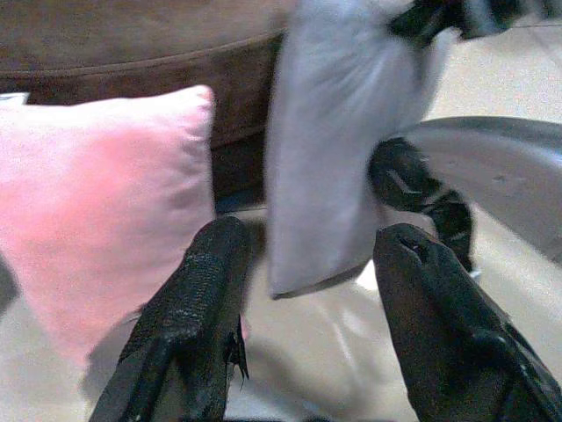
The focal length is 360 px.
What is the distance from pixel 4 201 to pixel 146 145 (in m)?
0.13

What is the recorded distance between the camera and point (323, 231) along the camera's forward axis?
1.555ft

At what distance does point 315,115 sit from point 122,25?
19.8cm

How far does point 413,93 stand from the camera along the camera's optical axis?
16.27 inches

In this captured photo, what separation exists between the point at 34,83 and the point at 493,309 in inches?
15.85

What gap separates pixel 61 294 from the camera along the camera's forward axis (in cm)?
36.6

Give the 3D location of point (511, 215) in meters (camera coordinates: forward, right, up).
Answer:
(0.311, 0.200, -0.003)

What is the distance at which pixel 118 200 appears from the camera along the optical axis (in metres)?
0.33

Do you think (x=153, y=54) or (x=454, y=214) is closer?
(x=153, y=54)

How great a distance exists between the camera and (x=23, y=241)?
0.33m

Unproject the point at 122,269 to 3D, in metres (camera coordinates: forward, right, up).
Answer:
(0.368, -0.167, -0.059)

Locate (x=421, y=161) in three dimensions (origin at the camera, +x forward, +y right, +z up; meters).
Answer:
(0.388, 0.150, 0.056)

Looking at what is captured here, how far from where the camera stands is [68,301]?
1.223 feet

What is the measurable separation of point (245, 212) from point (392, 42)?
1.384ft

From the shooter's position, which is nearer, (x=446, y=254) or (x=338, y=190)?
(x=446, y=254)

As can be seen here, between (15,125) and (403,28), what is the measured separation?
0.37 m

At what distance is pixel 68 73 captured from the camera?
329mm

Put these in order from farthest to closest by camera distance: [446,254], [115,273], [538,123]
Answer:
[115,273], [538,123], [446,254]

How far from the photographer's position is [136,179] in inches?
12.81

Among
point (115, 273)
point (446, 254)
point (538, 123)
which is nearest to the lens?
point (446, 254)

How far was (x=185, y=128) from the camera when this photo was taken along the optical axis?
331 mm

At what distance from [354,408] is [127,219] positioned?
1.425 feet

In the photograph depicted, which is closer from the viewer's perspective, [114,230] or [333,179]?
[114,230]
